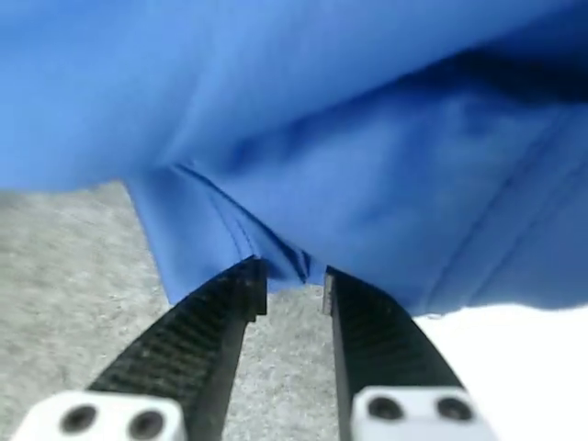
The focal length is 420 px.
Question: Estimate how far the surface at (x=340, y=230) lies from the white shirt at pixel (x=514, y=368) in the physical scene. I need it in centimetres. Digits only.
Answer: 9.5

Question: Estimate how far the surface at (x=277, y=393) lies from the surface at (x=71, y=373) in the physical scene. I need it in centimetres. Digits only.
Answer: 8.2

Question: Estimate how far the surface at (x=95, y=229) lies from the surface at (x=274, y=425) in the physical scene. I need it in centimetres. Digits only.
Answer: 10.8

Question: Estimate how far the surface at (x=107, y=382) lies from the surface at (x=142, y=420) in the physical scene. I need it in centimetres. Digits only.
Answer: 1.2

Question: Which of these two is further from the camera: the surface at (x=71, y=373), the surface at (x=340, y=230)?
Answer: surface at (x=71, y=373)

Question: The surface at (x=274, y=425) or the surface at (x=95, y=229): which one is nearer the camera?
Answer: surface at (x=95, y=229)

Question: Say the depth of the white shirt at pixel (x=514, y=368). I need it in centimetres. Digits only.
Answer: 15.4

